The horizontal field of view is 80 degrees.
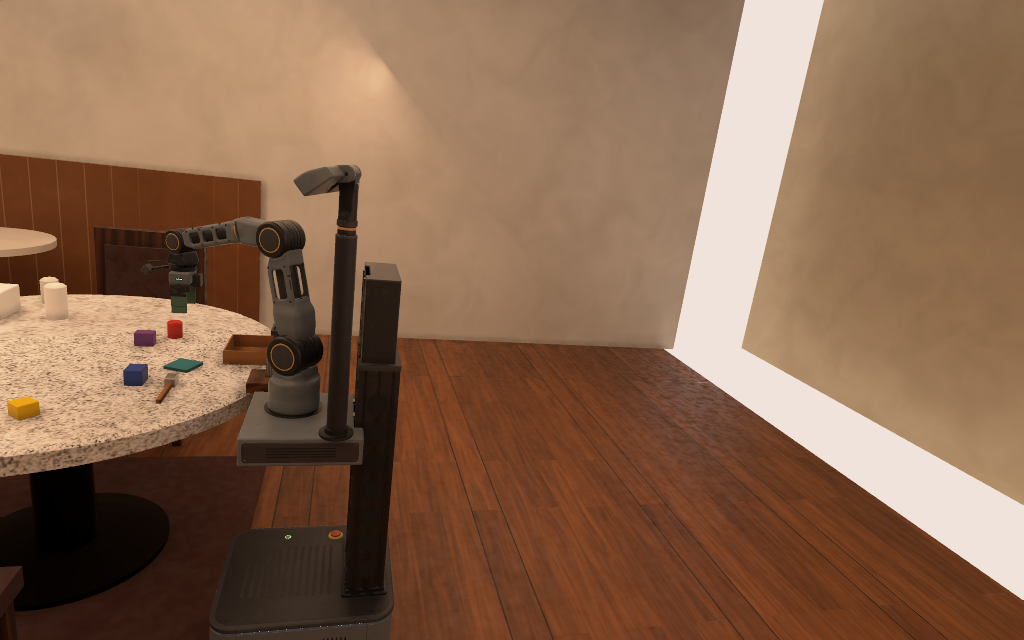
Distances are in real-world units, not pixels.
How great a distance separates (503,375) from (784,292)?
9.150 ft

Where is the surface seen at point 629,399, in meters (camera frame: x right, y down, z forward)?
(0.833, 0.564, 4.314)

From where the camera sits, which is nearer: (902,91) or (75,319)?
(75,319)

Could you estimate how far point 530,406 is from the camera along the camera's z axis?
3975 mm

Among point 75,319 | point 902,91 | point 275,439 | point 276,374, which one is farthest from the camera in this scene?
point 902,91

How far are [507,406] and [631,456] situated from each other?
87.5cm

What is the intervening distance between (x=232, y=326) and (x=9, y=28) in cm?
305.5

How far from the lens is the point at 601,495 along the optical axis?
3.021 meters

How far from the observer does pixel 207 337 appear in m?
2.287

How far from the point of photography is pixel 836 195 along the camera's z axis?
4.947 m

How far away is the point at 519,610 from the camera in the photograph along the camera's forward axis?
86.32 inches

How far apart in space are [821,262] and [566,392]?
2.528 m

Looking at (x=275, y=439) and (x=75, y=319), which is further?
(x=75, y=319)

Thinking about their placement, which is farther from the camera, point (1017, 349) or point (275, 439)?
point (1017, 349)

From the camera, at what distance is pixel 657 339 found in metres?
5.607

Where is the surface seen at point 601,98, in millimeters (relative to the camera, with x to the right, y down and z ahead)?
(712, -1761, 4836)

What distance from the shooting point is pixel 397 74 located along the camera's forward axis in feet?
14.504

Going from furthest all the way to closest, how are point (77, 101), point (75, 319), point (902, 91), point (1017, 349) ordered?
point (902, 91) > point (77, 101) > point (1017, 349) > point (75, 319)

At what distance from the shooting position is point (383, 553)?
1805 millimetres

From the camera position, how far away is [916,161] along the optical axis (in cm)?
426.4

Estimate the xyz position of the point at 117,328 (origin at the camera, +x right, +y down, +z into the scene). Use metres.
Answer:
(-1.466, 0.032, 2.260)

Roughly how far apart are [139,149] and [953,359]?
5.593 metres

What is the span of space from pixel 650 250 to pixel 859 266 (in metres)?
1.611
